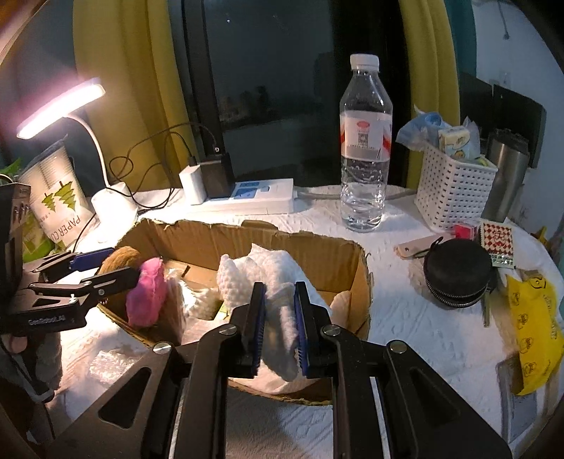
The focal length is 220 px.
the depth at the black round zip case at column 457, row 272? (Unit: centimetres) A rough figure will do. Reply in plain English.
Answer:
The camera is separated from the black round zip case at column 457, row 272 by 16 centimetres.
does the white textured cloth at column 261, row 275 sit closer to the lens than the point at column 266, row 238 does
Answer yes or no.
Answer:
yes
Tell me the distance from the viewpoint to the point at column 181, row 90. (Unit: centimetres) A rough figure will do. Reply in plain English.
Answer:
The range from the camera to the point at column 181, row 90 is 43 centimetres.
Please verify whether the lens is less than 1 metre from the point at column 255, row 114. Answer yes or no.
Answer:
yes
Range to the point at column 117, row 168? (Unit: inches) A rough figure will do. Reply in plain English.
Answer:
Relative to the camera, the point at column 117, row 168 sits at a depth of 18 inches.
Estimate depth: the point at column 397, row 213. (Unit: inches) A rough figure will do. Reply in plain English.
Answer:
The range from the camera to the point at column 397, row 213 is 12 inches.
